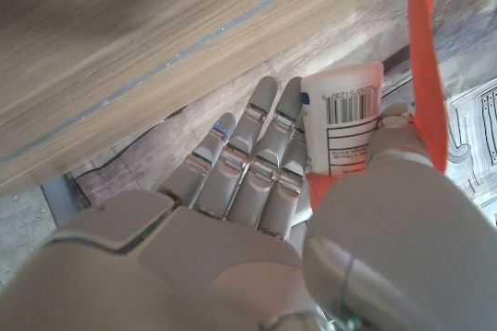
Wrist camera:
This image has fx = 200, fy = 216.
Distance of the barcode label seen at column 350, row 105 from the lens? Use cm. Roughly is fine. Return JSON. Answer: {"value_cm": 9}
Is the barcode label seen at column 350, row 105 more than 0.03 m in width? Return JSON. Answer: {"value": false}
